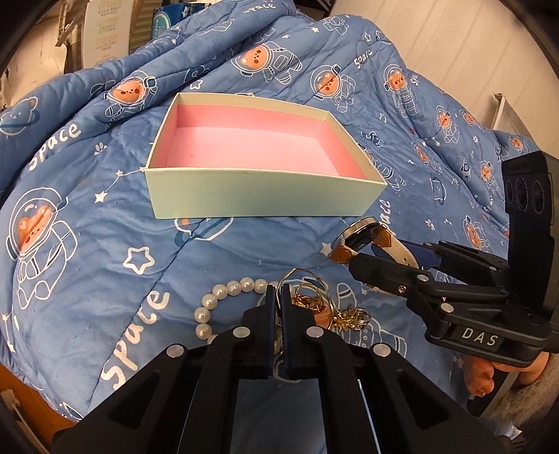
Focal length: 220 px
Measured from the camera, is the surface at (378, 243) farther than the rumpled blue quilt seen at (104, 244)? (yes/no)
yes
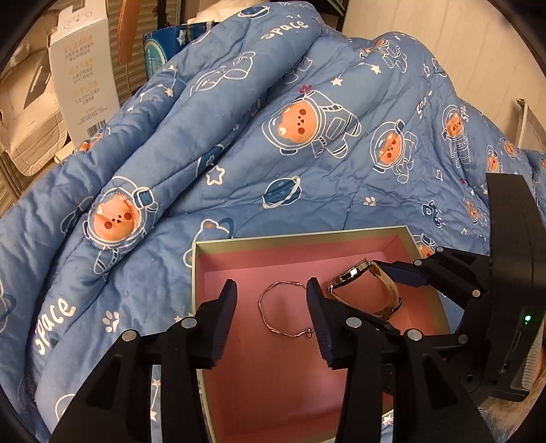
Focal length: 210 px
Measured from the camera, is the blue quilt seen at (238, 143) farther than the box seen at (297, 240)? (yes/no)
yes
